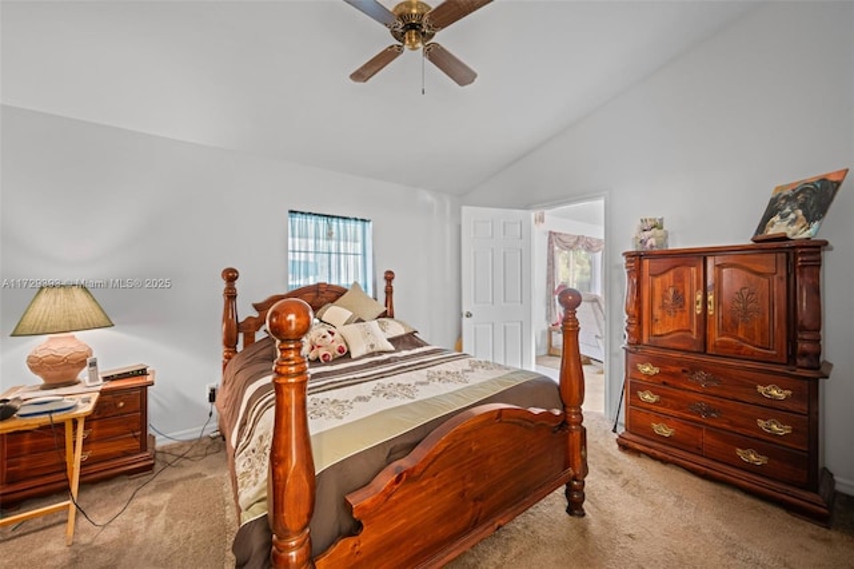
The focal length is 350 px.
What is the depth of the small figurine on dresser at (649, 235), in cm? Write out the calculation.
Endpoints: (634, 236), (668, 236)
True span ~ 26.4 cm
Apparent span = 668 - 634 = 34 px
Depth = focal length * true span / apparent span = 350 * 26.4 / 34 = 271.8 cm
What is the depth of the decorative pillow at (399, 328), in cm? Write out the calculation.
Endpoints: (376, 321), (417, 332)
True span ~ 35.0 cm
Apparent span = sqrt((417 - 376)**2 + (332 - 321)**2) = 42 px
Depth = focal length * true span / apparent span = 350 * 35.0 / 42 = 291.7 cm
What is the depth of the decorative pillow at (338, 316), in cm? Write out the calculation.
Endpoints: (321, 308), (356, 322)
True span ~ 30.3 cm
Apparent span = sqrt((356 - 321)**2 + (322 - 308)**2) = 38 px
Depth = focal length * true span / apparent span = 350 * 30.3 / 38 = 279.1 cm
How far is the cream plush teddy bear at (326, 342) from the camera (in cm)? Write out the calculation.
Endpoints: (303, 347), (347, 347)
True span ~ 29.9 cm
Apparent span = 347 - 303 = 44 px
Depth = focal length * true span / apparent span = 350 * 29.9 / 44 = 237.8 cm
